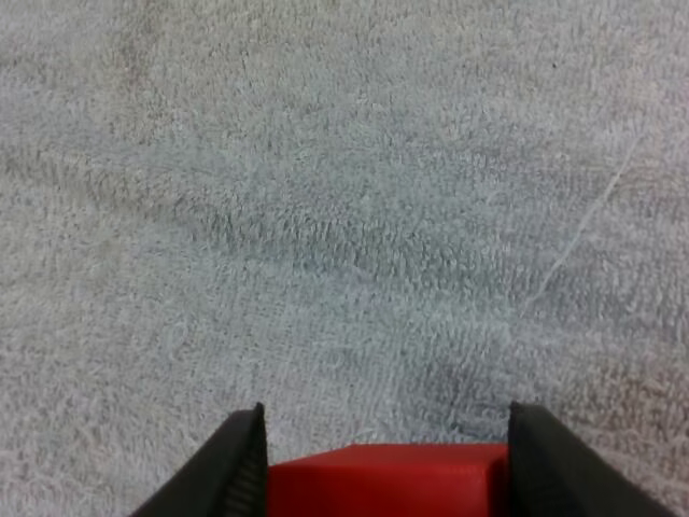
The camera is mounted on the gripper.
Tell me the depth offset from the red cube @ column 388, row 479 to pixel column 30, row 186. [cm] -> 16.6
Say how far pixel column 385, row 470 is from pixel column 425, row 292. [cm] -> 10.8
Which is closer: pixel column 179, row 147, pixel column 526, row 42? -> pixel column 526, row 42
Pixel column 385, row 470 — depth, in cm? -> 9.6
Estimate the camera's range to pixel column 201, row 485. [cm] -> 8.2
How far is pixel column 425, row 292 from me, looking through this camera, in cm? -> 20.0
